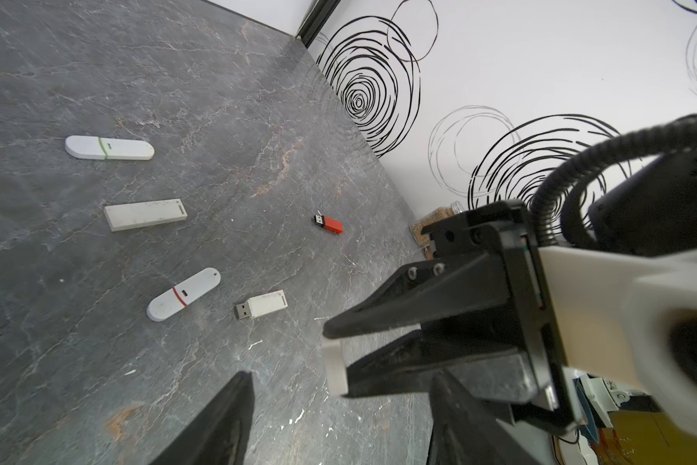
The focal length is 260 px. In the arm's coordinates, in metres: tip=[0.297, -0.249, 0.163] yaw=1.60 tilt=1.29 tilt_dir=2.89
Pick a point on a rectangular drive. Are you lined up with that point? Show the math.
Rectangular drive: at (146, 215)
Going straight down, the gripper lands at: (326, 385)
Error right in the picture ≈ -0.081 m
Error up in the picture ≈ 0.130 m
Picture right, in the arm's axes = (cos(yaw), sin(yaw)) = (cos(1.60), sin(1.60)) = (-0.029, 1.000)
Picture up, in the arm's axes = (-sin(yaw), cos(yaw)) = (-1.000, -0.029)
Move = error right × picture right + error up × picture up = -0.081 × (-0.029, 1.000) + 0.130 × (-1.000, -0.029) = (-0.128, -0.085) m
Goal = tip + move = (0.297, -0.249) + (-0.128, -0.085) = (0.169, -0.334) m
Length of the move = √((-0.128)² + (-0.085)²) = 0.154 m
Lined up (within 0.02 m)? 0.154 ≥ 0.02, so no
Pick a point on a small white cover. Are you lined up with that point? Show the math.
Small white cover: at (336, 367)
Going straight down, the gripper lands at: (326, 385)
Error right in the picture ≈ 0.003 m
Error up in the picture ≈ 0.006 m
Picture right, in the arm's axes = (cos(yaw), sin(yaw)) = (cos(1.60), sin(1.60)) = (-0.029, 1.000)
Picture up, in the arm's axes = (-sin(yaw), cos(yaw)) = (-1.000, -0.029)
Move = error right × picture right + error up × picture up = 0.003 × (-0.029, 1.000) + 0.006 × (-1.000, -0.029) = (-0.006, 0.003) m
Goal = tip + move = (0.297, -0.249) + (-0.006, 0.003) = (0.291, -0.246) m
Length of the move = √((-0.006)² + 0.003²) = 0.007 m
Lined up (within 0.02 m)? 0.007 < 0.02, so yes
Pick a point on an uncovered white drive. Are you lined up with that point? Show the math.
Uncovered white drive: at (259, 305)
Going straight down, the gripper lands at: (326, 385)
Error right in the picture ≈ 0.034 m (measured in the arm's xy plane; from this camera angle, the point appears left of the landing spot)
Error up in the picture ≈ 0.093 m
Picture right, in the arm's axes = (cos(yaw), sin(yaw)) = (cos(1.60), sin(1.60)) = (-0.029, 1.000)
Picture up, in the arm's axes = (-sin(yaw), cos(yaw)) = (-1.000, -0.029)
Move = error right × picture right + error up × picture up = 0.034 × (-0.029, 1.000) + 0.093 × (-1.000, -0.029) = (-0.094, 0.031) m
Goal = tip + move = (0.297, -0.249) + (-0.094, 0.031) = (0.203, -0.218) m
Length of the move = √((-0.094)² + 0.031²) = 0.099 m
Lined up (within 0.02 m)? 0.099 ≥ 0.02, so no
